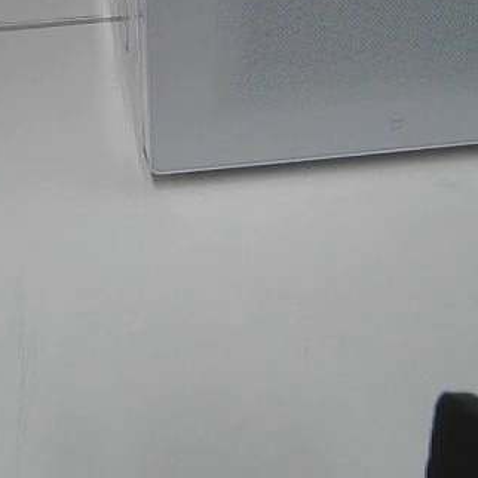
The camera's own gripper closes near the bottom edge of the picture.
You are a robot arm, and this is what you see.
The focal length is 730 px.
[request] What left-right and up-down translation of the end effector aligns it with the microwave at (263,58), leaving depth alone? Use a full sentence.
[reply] Along its own axes, the gripper should go toward the microwave by 80 mm right and 38 mm up.
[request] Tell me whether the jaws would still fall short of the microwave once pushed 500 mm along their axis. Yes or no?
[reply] No
